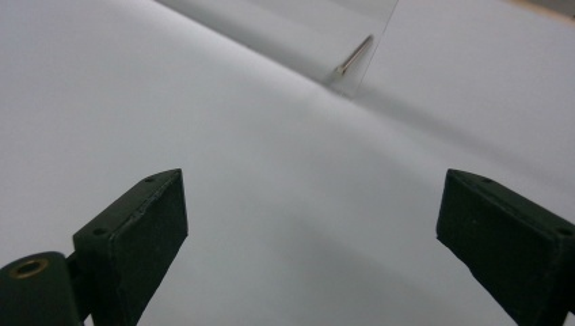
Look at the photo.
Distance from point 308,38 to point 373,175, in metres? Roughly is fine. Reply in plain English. The 3D distance between point 373,175 and point 308,38 comes to 0.13 metres.
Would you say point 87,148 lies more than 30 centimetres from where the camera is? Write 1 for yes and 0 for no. 0
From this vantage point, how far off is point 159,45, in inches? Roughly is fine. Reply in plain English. Seen from the camera, point 159,45 lies at a depth of 8 inches.
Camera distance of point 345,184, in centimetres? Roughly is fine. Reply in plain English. Looking through the camera, point 345,184 is about 16 centimetres away.
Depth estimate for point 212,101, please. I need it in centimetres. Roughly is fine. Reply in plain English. Point 212,101 is at a depth of 18 centimetres.
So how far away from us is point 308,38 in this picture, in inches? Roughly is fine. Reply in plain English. Seen from the camera, point 308,38 lies at a depth of 9 inches.
